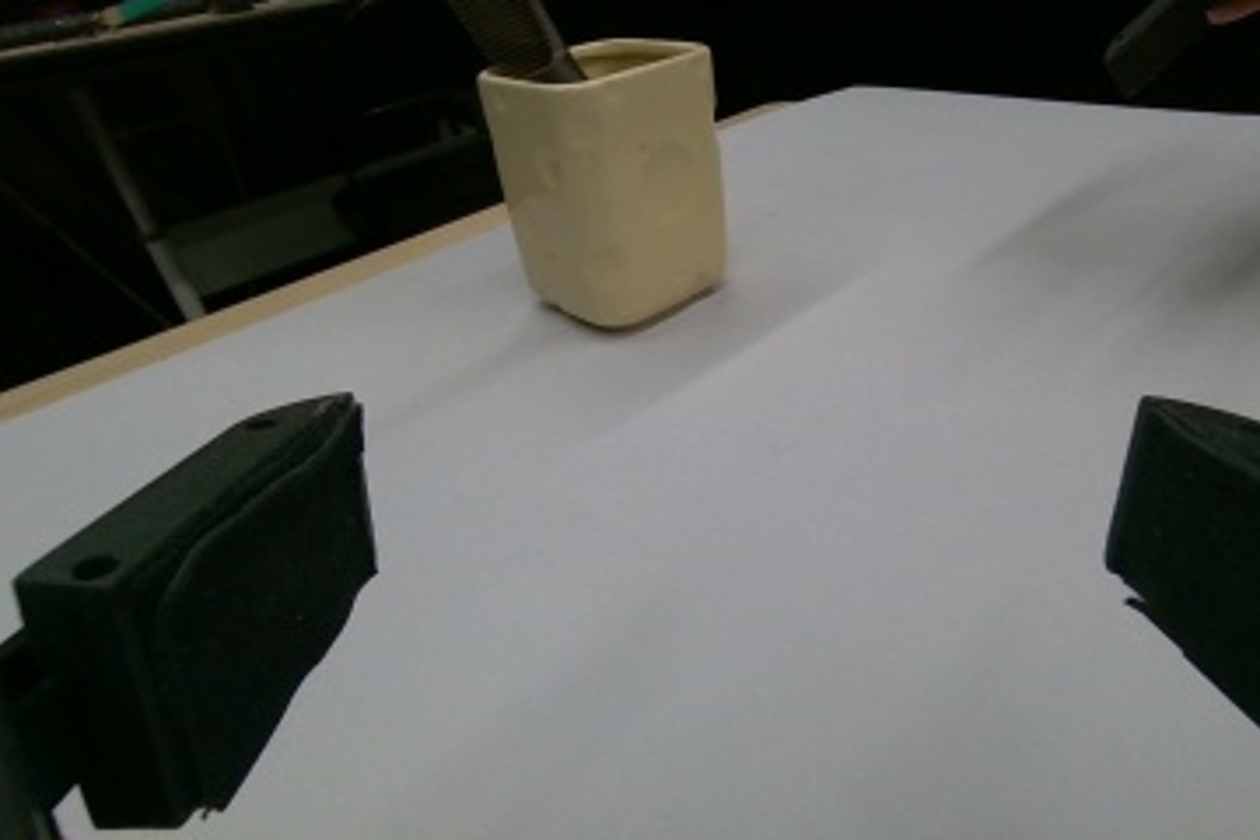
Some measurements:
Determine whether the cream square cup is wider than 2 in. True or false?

True.

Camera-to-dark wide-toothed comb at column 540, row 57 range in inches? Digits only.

12.3

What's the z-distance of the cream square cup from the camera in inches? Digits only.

11.8

